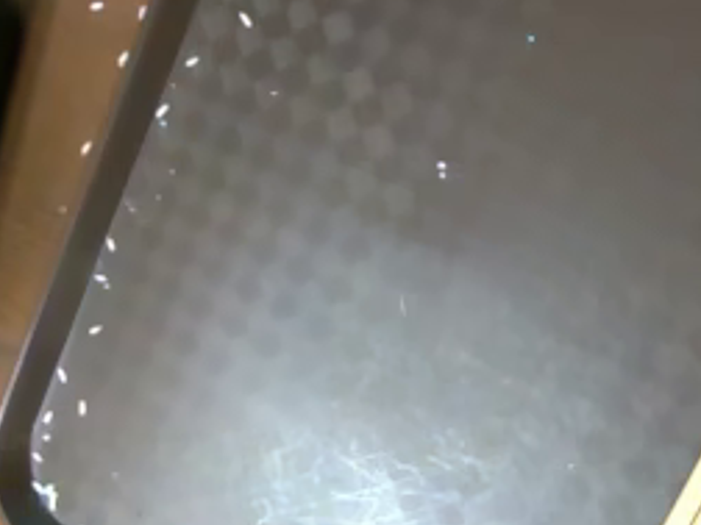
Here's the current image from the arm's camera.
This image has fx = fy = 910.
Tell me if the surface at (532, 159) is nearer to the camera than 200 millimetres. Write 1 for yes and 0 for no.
0

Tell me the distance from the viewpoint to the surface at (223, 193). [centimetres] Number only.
38.7

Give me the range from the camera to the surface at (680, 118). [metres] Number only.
0.323

